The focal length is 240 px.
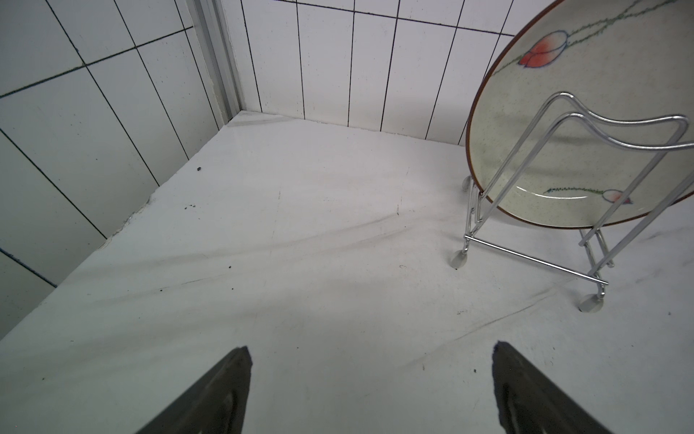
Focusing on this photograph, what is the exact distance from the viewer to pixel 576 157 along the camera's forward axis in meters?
0.205

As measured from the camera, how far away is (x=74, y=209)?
0.757 ft

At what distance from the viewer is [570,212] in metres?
0.220

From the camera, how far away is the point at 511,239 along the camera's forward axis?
24.3 cm

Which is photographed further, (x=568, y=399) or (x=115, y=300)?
(x=115, y=300)

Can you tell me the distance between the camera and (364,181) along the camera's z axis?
290mm

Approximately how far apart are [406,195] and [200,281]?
21.1 centimetres

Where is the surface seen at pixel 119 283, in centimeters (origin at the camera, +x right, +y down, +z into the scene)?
(-18.0, 4.6, 18.3)

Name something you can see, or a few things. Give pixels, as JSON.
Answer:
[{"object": "flowered plate", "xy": [581, 131]}, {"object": "wire rack", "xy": [533, 259]}]

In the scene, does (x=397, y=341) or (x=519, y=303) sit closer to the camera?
(x=397, y=341)

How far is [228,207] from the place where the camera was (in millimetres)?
244

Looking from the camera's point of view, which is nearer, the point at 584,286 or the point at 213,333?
the point at 213,333

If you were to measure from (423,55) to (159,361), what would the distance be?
387mm

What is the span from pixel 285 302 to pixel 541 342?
193 mm

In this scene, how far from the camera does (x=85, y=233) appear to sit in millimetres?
234

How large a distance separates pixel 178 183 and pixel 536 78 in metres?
0.346

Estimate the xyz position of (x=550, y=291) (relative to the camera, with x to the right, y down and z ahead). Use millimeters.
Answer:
(165, 59, 210)

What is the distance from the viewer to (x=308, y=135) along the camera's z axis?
353 mm
